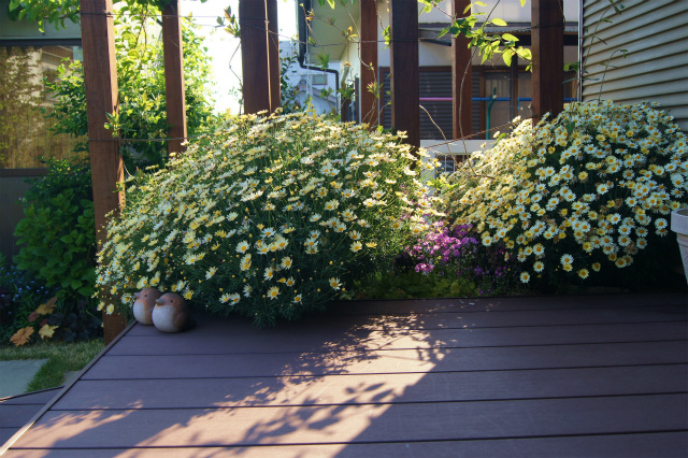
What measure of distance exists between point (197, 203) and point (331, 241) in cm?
66

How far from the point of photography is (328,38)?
10.3 metres

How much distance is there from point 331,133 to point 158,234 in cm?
94

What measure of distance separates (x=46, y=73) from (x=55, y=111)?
0.73m

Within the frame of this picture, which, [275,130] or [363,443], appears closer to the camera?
[363,443]

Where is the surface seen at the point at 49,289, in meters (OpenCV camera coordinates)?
(-2.37, 0.49, 4.56)

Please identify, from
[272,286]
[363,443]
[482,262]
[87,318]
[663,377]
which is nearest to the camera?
[363,443]

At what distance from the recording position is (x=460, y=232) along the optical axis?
3256mm

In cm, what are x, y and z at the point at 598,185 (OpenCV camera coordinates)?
(120, -21, 267)

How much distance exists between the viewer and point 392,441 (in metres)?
1.53

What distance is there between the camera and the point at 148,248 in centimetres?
274

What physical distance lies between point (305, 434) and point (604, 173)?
6.37ft

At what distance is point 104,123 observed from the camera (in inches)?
134

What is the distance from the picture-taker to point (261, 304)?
238 centimetres

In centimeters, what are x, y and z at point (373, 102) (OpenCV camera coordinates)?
(28, -121, 543)

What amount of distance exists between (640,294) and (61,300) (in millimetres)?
3877

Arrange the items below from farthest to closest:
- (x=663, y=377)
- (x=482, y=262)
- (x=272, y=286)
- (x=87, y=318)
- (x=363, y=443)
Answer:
(x=87, y=318)
(x=482, y=262)
(x=272, y=286)
(x=663, y=377)
(x=363, y=443)

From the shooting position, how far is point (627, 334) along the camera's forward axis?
2281mm

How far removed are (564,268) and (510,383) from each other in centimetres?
93

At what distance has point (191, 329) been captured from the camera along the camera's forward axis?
2.55 metres

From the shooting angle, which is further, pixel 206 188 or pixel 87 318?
pixel 87 318

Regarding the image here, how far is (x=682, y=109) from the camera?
3121 mm

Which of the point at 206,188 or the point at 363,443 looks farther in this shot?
the point at 206,188
